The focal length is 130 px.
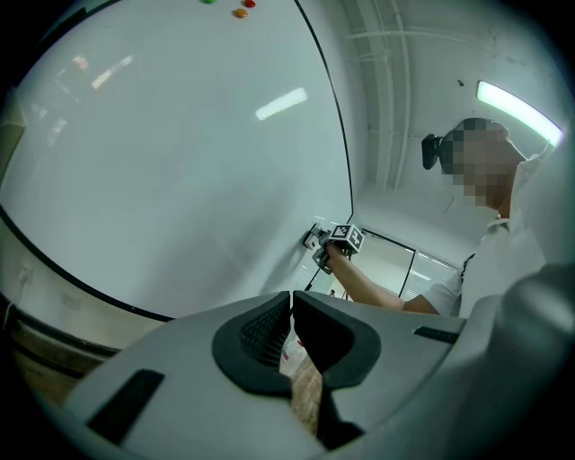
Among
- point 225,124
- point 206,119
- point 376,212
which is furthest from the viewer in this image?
point 376,212

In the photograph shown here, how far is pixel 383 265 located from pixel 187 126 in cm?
330.9

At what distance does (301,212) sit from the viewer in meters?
0.48

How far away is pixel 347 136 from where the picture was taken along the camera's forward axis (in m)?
1.31

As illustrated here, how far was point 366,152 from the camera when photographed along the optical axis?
1975 millimetres

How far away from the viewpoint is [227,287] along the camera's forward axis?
34.1cm

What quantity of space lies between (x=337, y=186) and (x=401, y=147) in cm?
207.0

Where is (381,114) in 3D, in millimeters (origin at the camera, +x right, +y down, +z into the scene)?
(1219, -1505, 1277)

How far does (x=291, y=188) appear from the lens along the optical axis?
39.9 centimetres

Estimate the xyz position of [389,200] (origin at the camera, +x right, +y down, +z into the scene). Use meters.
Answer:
(1.816, -0.488, 2.121)

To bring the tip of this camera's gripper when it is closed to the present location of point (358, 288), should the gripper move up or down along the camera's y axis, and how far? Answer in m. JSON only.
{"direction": "down", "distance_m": 0.114}

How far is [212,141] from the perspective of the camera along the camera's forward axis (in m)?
0.21

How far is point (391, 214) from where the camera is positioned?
2006mm

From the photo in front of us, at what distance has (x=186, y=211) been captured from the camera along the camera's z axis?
0.21 metres

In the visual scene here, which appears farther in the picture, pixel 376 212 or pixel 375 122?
pixel 376 212

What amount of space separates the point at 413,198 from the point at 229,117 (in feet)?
9.74

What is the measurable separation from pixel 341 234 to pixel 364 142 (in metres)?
2.18

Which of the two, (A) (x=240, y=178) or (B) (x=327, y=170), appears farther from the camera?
(B) (x=327, y=170)

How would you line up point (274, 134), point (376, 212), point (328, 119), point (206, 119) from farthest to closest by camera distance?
point (376, 212)
point (328, 119)
point (274, 134)
point (206, 119)

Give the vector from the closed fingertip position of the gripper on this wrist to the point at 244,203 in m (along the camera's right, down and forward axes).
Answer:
(-0.112, -0.109, 0.193)

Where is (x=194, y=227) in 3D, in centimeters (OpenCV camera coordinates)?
(-18.7, 0.0, 23.5)

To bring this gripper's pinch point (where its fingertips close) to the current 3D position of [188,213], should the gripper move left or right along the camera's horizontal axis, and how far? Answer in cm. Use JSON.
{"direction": "left", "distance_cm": 19.7}

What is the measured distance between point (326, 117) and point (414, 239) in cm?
230.6

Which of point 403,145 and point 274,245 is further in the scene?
point 403,145

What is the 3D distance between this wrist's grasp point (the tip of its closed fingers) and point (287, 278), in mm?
478

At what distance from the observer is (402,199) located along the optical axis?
6.624ft

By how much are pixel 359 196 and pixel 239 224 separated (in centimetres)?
261.0
